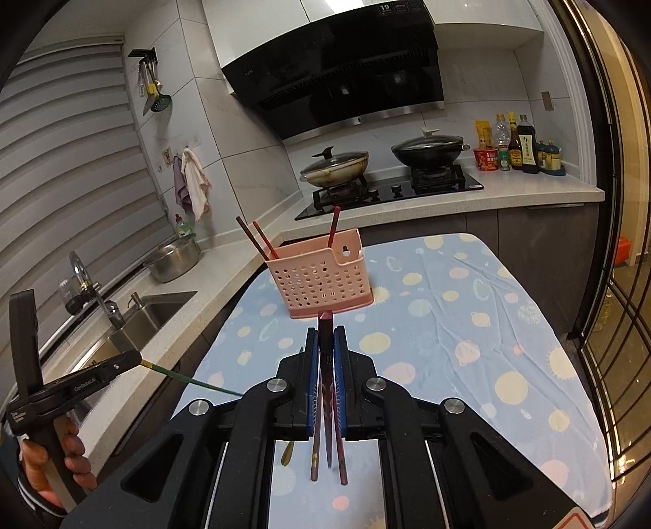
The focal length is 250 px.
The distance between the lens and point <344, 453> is 256mm.
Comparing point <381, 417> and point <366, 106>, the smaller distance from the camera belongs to point <381, 417>.
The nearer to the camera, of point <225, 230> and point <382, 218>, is point <382, 218>.
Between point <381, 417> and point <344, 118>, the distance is 1317mm.
